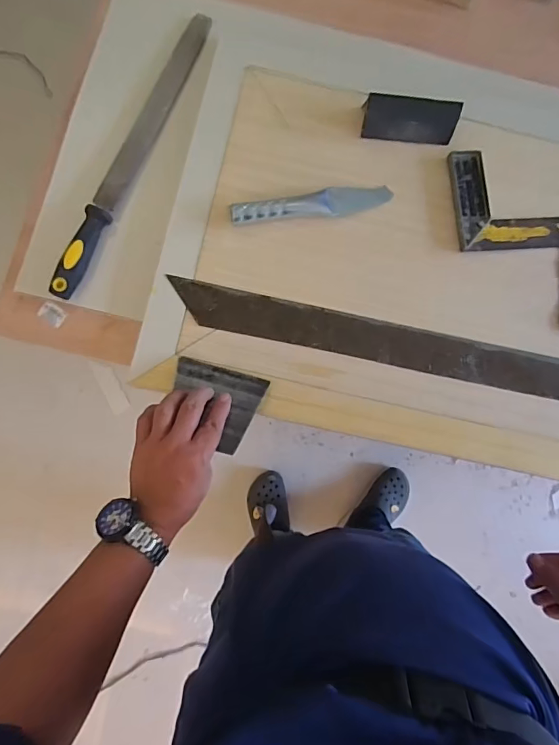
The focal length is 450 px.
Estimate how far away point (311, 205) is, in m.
0.539
